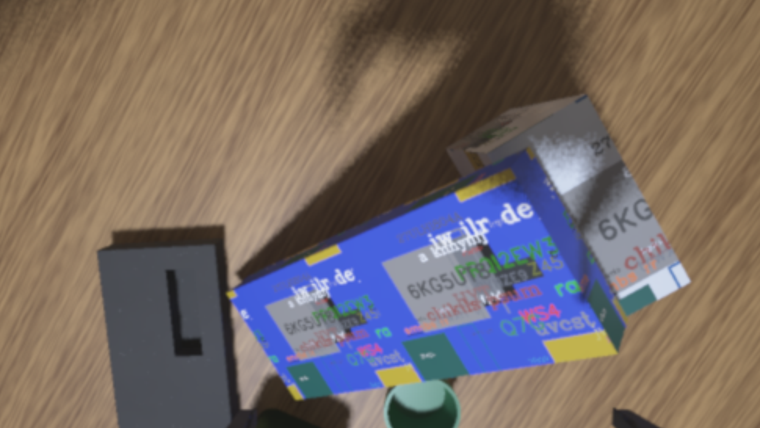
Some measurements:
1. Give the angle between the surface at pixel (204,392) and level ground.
0°
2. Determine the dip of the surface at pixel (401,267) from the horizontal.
38°
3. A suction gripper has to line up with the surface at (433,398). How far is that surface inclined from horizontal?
1°
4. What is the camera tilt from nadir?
8°
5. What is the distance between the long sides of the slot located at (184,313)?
2 cm
